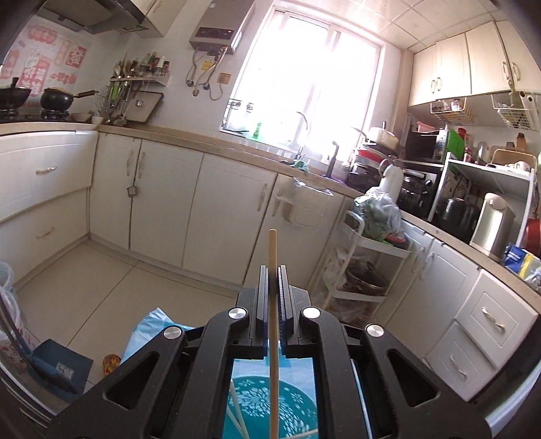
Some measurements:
Input: Tell me the distance from the viewpoint to the surface at column 401, row 126.
Output: The depth of the surface at column 401, row 126 is 1.33 m.
Input: Tell me the distance from the viewpoint to the surface at column 120, row 356.
Output: The depth of the surface at column 120, row 356 is 0.52 m.
Input: Tell me the distance from the viewpoint to the surface at column 367, row 184.
Output: The depth of the surface at column 367, row 184 is 1.32 m.
Input: Tell me the distance from the viewpoint to the surface at column 394, row 129.
Output: The depth of the surface at column 394, row 129 is 1.35 m.
Input: Tell me the distance from the viewpoint to the surface at column 345, row 96.
Output: The depth of the surface at column 345, row 96 is 1.41 m.
Input: Tell me the distance from the viewpoint to the surface at column 337, row 51.
Output: The depth of the surface at column 337, row 51 is 1.29 m.
Input: What's the z-distance of the surface at column 240, row 139 from the camera?
Output: The surface at column 240, row 139 appears at a camera distance of 1.43 m.
Input: So how far is the surface at column 345, row 96 from the surface at column 401, row 126?
Output: The distance of the surface at column 345, row 96 from the surface at column 401, row 126 is about 0.53 m.
